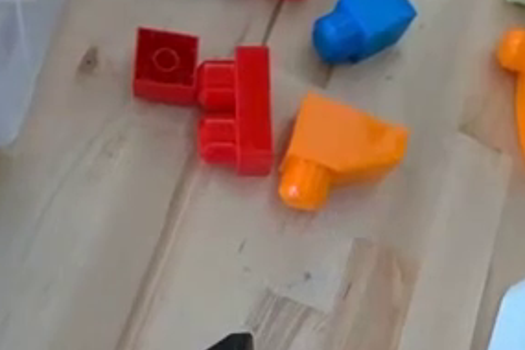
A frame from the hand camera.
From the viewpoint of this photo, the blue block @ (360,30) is 0.345 metres away.
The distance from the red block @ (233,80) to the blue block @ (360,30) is 0.082 metres.
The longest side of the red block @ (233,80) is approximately 0.059 metres.
